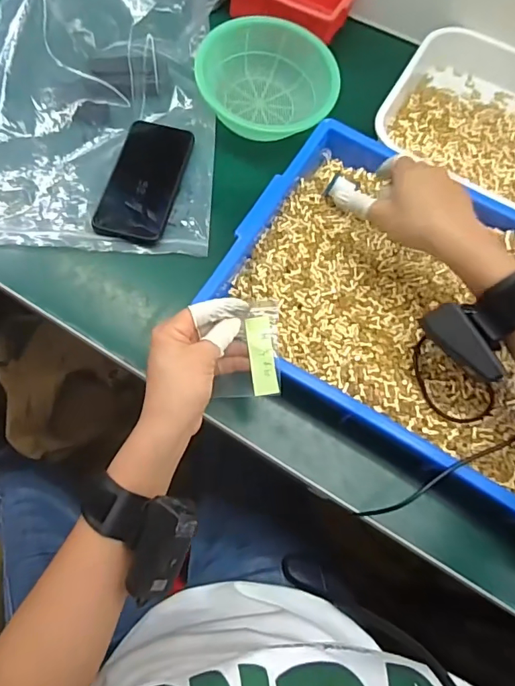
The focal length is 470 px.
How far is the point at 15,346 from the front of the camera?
1059mm

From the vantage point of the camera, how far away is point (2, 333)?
1073 millimetres

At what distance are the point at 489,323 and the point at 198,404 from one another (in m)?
0.236

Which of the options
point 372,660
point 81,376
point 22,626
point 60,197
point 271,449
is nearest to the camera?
point 372,660

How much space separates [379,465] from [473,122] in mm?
434

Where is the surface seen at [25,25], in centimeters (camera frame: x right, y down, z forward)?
(-24.6, -33.6, 45.2)

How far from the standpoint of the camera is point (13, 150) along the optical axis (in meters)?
0.499

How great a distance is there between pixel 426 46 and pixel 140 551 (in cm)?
64.1

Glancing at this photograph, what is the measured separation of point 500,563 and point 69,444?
836 millimetres

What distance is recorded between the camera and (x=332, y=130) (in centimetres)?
52.6

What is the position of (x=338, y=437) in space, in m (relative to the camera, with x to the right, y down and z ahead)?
(0.071, 0.085, 0.446)

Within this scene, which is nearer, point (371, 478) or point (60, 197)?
point (371, 478)

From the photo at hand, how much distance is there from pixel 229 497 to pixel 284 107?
50.2cm

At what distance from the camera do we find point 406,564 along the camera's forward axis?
49.5 centimetres

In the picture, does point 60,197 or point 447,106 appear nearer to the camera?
point 60,197

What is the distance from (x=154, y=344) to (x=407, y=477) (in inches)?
10.14

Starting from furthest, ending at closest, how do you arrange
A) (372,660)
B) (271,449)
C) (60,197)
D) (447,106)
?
1. (447,106)
2. (60,197)
3. (271,449)
4. (372,660)

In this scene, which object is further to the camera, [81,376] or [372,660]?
[81,376]

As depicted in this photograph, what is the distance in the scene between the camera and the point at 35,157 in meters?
0.505

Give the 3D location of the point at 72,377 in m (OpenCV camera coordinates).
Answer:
(-0.406, 0.072, 0.975)

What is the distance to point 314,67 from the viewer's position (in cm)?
55.7

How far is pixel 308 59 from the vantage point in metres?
0.558

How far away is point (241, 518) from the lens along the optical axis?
60.4 cm
